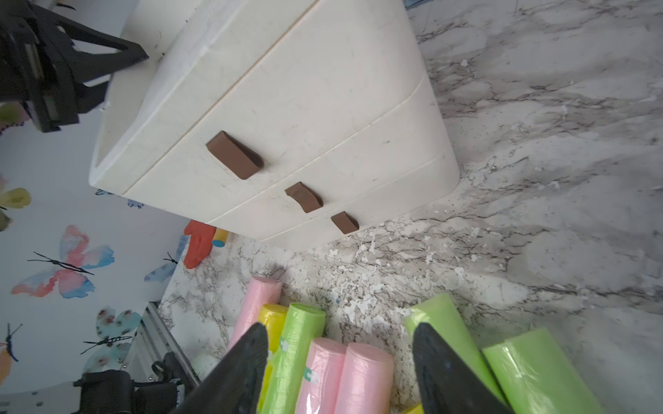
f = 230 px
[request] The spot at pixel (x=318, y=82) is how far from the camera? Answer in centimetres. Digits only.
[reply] 14.0
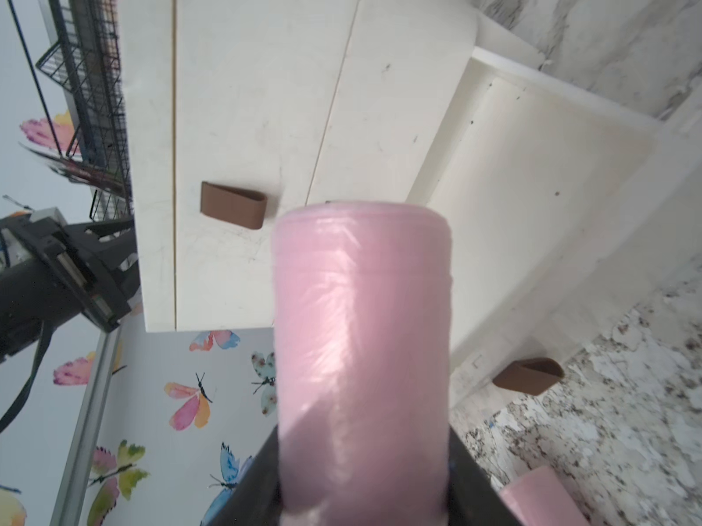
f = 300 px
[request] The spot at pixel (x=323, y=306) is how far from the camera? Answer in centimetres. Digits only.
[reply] 6.4
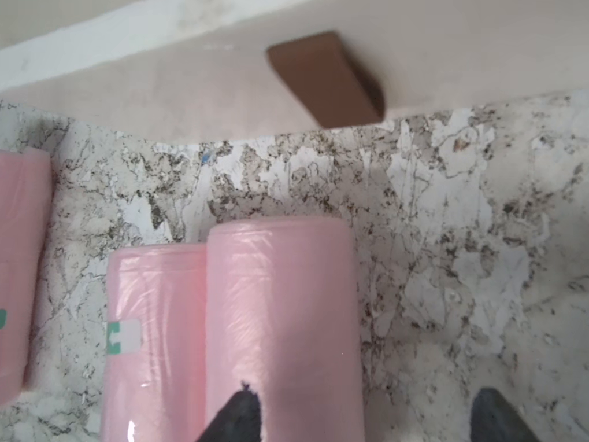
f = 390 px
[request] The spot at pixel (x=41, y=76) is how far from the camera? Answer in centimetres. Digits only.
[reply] 12.5
